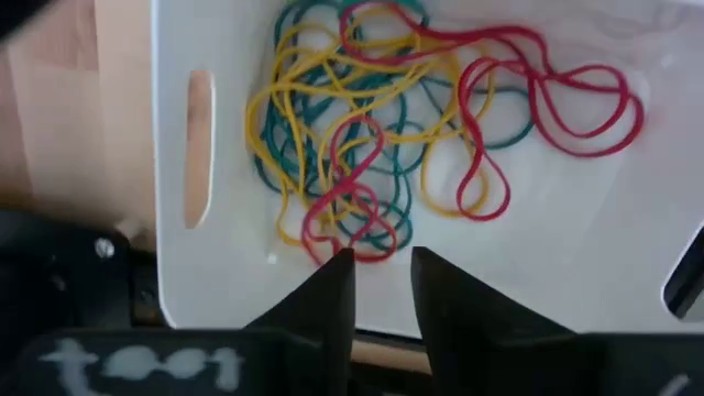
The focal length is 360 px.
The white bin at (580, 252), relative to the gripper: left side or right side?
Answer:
Easy: right.
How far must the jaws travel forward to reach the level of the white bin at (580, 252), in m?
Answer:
Approximately 0.08 m.
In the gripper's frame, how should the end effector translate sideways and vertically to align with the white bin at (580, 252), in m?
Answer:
You'd move 0.12 m to the right and 0.04 m down.
